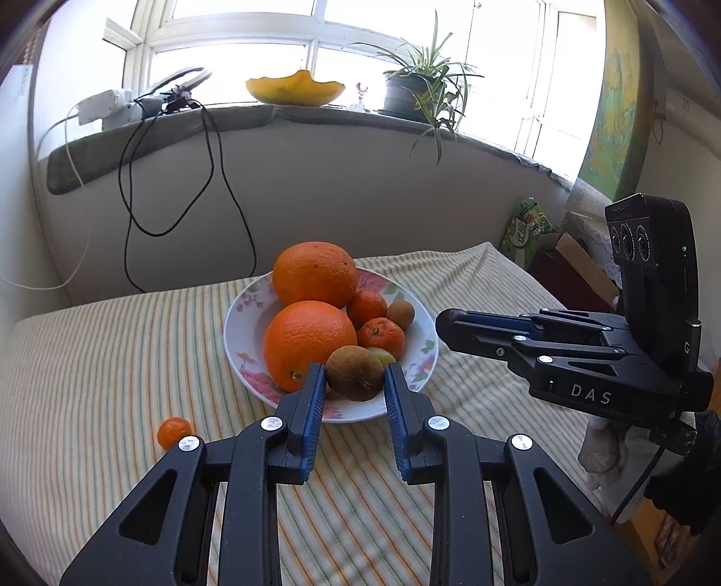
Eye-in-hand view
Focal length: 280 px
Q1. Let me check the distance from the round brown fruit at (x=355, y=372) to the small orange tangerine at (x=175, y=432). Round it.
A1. about 14 centimetres

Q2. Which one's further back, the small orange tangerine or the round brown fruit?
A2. the small orange tangerine

